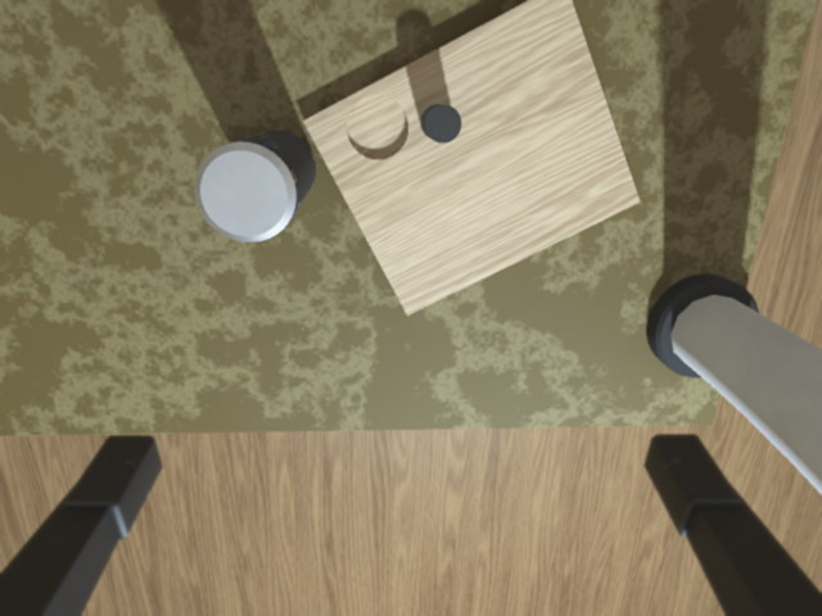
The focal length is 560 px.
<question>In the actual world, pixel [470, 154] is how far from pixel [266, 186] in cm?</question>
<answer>17.9</answer>
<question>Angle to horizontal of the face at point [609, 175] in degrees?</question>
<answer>0</answer>
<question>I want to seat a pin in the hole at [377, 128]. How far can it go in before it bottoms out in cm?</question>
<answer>0.6</answer>
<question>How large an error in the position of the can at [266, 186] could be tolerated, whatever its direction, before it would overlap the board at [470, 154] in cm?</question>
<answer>0.5</answer>
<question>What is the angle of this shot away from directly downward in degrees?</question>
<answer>21</answer>
